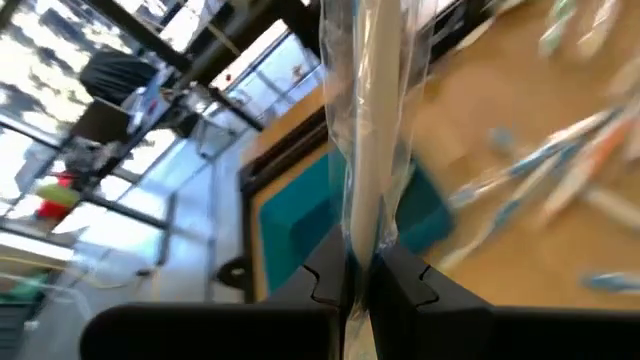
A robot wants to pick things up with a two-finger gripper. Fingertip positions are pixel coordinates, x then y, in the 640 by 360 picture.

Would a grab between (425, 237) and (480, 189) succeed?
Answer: No

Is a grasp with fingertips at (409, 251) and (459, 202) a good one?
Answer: Yes

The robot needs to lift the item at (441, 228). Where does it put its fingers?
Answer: [[409, 254], [459, 203]]

